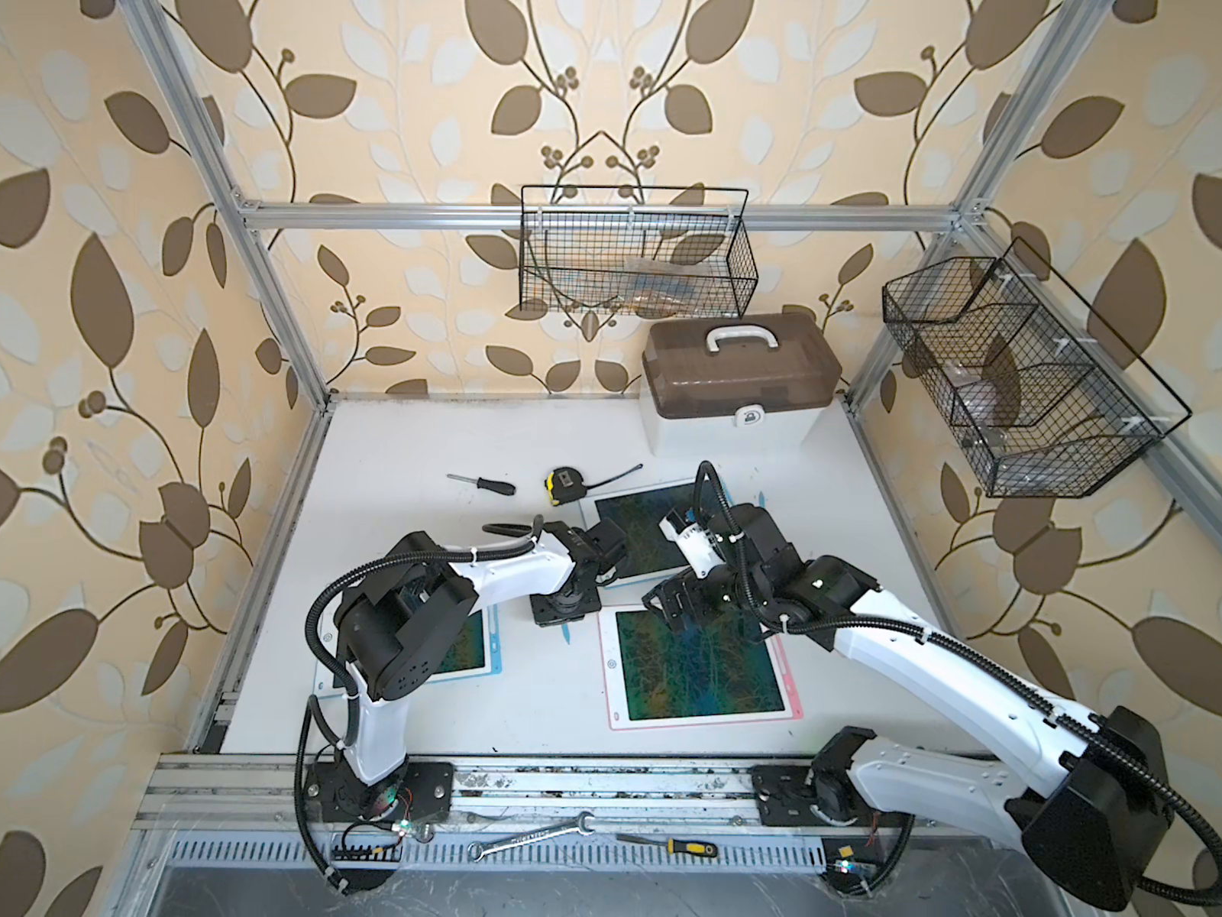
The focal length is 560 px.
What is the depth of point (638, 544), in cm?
100.2
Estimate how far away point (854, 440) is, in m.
1.158
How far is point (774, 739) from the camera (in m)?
0.813
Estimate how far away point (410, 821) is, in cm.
73.2
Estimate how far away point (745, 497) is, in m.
1.067
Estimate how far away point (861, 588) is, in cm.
54.8
